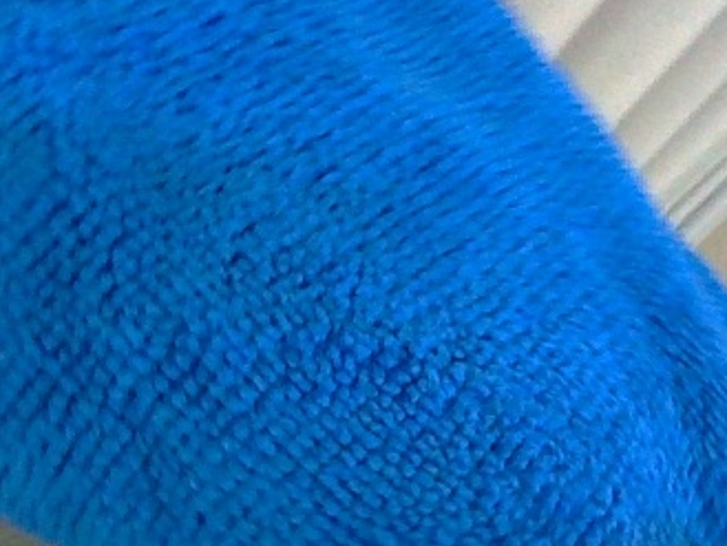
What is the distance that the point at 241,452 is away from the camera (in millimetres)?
77

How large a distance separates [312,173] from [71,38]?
24 millimetres

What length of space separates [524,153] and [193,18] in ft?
0.129

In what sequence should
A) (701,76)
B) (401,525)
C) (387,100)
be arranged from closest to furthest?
(401,525), (387,100), (701,76)

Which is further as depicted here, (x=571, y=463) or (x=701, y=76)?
(x=701, y=76)

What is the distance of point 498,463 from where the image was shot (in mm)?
78

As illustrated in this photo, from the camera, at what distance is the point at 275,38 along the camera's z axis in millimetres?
93

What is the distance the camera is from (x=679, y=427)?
0.098 meters

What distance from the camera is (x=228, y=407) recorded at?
3.04 inches

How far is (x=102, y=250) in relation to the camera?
80 mm

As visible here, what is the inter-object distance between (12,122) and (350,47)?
0.036 m

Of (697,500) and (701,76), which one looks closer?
(697,500)

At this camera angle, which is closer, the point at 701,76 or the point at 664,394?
the point at 664,394

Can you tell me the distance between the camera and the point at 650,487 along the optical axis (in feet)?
0.279

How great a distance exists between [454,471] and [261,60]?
0.044m

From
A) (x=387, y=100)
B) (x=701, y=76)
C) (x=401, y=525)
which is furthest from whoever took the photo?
(x=701, y=76)

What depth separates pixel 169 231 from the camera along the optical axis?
0.269 feet

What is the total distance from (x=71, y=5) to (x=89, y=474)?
0.042 metres

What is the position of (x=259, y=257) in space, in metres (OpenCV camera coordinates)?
(-0.009, -0.001, 0.083)

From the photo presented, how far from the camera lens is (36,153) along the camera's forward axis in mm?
80

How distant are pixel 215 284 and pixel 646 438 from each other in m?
0.046

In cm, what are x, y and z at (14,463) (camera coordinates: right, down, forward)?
(-2.9, 1.6, 7.7)

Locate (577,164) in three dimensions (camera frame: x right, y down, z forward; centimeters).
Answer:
(2.7, -1.4, 11.1)
